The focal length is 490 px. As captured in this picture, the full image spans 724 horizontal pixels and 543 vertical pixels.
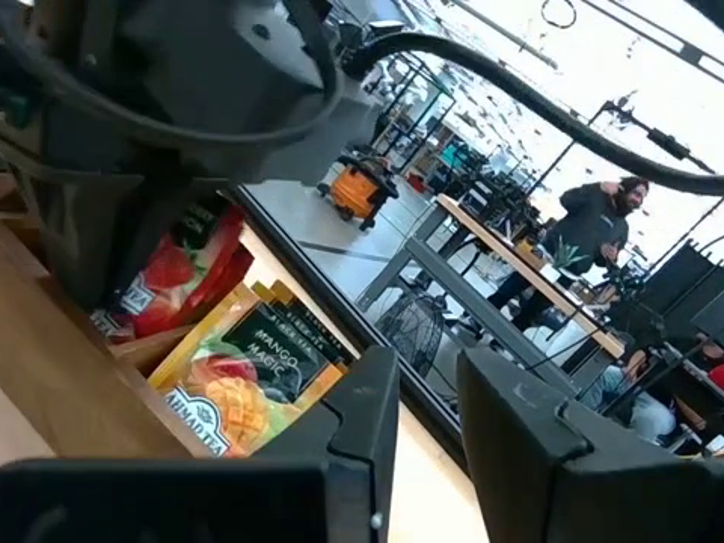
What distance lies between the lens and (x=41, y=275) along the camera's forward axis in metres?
0.187

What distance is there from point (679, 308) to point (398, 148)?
2.619 metres

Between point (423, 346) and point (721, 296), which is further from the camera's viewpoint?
point (721, 296)

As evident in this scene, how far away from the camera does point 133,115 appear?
138mm

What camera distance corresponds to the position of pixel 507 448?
0.074m

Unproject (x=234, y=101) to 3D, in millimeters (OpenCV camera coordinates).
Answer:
(-35, -46, 133)

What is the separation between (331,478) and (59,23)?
6.19 inches

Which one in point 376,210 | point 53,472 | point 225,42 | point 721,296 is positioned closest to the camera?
point 53,472

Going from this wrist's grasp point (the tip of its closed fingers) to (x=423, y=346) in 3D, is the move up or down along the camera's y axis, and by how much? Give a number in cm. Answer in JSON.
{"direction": "down", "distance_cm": 29.7}

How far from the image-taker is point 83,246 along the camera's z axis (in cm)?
17.5

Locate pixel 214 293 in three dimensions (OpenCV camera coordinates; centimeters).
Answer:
(-6.7, 1.0, 22.4)

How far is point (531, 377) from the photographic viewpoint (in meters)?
0.083

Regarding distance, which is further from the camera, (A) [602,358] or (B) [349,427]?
(A) [602,358]

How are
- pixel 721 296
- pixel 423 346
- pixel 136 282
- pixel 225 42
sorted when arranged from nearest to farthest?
pixel 225 42 → pixel 136 282 → pixel 423 346 → pixel 721 296

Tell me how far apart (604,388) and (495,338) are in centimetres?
64.8

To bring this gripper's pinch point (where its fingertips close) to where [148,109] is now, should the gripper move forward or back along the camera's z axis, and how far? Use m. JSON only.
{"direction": "forward", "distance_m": 0.038}

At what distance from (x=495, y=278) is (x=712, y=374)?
122.1 centimetres

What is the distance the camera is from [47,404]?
19.2 centimetres

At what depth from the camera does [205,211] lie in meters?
0.212

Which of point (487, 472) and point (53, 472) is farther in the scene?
point (487, 472)

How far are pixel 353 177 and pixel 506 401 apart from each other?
4198 mm

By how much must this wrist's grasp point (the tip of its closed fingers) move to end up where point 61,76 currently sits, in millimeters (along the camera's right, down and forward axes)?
(-97, -72, 27)

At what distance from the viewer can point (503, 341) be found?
8.159ft

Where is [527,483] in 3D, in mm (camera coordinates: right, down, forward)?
(23, 30, 68)

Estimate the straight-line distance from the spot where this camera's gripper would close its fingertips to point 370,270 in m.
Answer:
3.373

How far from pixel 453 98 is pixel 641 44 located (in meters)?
1.433

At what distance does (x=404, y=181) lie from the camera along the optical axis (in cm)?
431.6
